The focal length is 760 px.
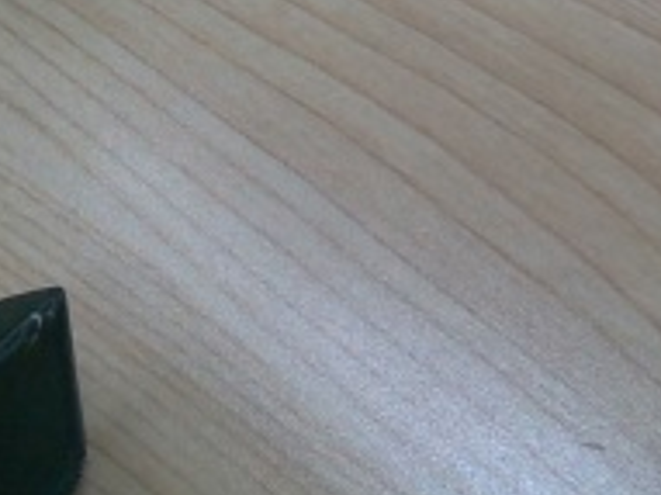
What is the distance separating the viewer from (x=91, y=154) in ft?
0.399

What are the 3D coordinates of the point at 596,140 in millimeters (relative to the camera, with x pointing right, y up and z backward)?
(42, 17, -118)

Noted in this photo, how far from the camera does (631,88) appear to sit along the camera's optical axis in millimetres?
122

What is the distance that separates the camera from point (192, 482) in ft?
0.315

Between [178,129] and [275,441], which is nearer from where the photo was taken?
[275,441]

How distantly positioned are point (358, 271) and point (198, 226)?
0.082 feet

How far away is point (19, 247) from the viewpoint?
0.374ft

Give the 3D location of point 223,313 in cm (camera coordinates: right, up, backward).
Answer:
(-1.5, -0.9, -10.7)

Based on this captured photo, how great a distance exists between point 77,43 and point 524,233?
0.270ft

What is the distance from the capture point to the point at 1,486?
0.221ft

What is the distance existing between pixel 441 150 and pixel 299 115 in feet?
0.078

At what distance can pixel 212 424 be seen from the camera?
10.0 centimetres

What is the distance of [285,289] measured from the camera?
108 mm

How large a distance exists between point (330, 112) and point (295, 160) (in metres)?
0.011

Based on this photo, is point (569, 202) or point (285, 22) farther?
point (285, 22)

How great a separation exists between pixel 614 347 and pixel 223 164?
6.4 centimetres

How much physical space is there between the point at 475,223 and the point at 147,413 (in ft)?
0.177

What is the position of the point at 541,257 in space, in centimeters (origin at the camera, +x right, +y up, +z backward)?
(3.1, -0.2, -10.8)

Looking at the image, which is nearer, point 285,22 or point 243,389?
point 243,389

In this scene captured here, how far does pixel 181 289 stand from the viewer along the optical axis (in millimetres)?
109

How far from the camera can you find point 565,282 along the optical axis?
106 millimetres
